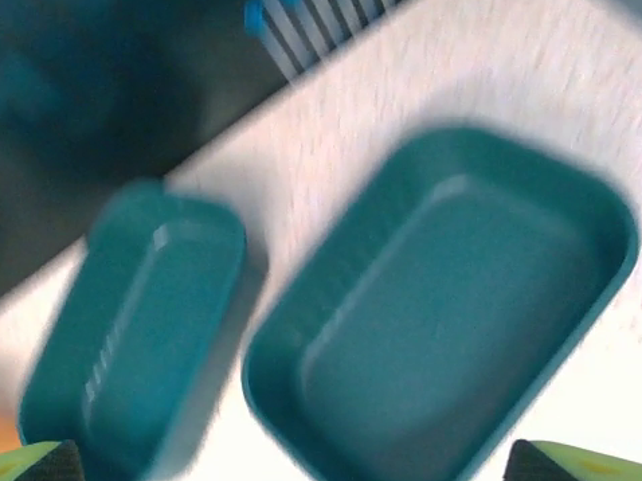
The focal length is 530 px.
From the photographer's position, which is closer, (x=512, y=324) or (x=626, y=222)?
(x=626, y=222)

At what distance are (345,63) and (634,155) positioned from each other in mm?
255

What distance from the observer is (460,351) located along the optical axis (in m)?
0.362

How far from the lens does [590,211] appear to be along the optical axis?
1.124ft

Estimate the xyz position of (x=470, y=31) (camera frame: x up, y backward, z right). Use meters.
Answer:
(0.177, -0.467, 0.127)

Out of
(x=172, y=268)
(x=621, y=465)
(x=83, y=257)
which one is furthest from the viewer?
(x=172, y=268)

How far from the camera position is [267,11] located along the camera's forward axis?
0.455 metres

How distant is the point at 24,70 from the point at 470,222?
1.177ft

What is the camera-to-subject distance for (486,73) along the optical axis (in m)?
0.444

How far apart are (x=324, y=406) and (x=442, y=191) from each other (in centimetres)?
18.5

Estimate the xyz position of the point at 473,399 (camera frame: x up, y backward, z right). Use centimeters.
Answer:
(-10.5, -34.7, 10.0)

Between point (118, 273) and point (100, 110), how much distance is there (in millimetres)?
146

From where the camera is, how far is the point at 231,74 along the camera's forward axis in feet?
1.593

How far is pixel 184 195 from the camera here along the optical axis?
1.482ft

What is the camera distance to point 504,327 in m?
0.358

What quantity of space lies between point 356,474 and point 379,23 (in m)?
0.397

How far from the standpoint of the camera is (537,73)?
42.7 centimetres

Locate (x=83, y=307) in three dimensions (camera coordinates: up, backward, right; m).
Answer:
(-0.059, -0.454, -0.212)

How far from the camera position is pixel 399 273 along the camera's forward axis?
15.72 inches

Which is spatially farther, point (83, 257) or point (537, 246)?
point (83, 257)

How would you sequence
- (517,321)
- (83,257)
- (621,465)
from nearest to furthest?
(621,465)
(517,321)
(83,257)

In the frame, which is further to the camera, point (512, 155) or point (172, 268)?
point (172, 268)

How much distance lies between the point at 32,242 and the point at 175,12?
0.922 feet
